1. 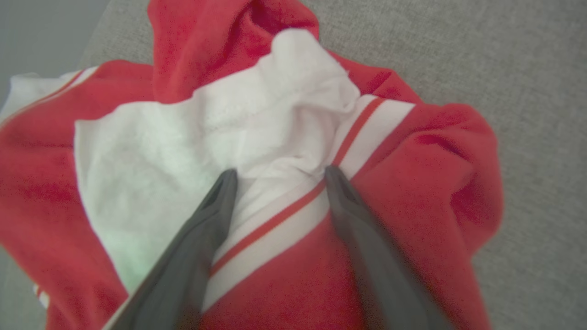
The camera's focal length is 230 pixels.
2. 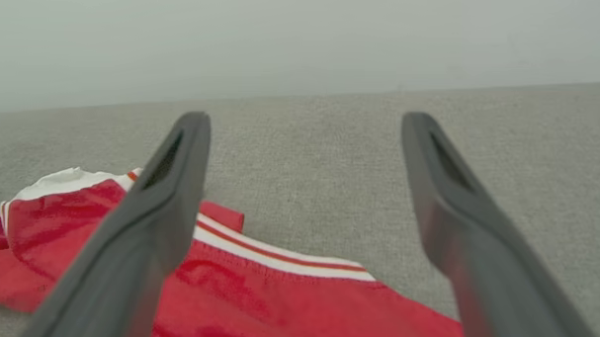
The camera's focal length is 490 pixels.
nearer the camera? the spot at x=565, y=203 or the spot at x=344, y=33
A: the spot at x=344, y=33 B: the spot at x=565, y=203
B
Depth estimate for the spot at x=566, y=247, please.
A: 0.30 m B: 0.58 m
A
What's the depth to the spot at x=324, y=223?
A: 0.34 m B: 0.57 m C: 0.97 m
A
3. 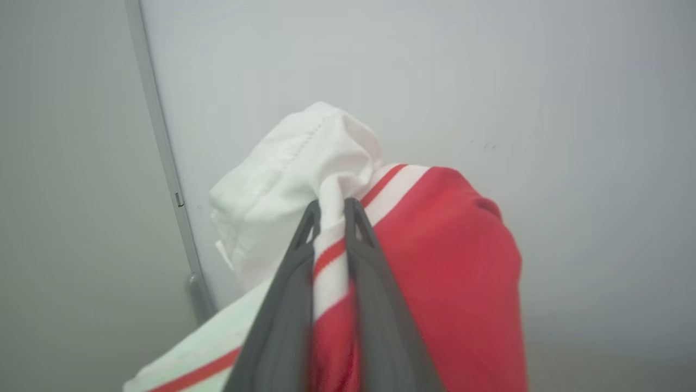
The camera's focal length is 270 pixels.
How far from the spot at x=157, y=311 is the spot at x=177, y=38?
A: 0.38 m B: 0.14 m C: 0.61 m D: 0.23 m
C
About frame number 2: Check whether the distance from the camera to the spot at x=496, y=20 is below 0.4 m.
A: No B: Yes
A
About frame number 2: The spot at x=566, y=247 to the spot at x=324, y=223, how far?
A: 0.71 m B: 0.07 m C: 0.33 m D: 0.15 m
D
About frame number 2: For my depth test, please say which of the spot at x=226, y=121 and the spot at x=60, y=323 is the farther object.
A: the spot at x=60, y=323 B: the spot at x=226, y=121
B
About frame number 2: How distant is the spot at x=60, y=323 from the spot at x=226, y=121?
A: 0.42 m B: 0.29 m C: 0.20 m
A
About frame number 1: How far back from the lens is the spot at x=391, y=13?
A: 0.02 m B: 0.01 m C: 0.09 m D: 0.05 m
C
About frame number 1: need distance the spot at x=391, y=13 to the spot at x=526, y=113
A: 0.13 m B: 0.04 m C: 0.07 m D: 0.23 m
C
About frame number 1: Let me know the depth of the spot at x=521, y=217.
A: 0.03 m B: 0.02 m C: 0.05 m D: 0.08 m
D
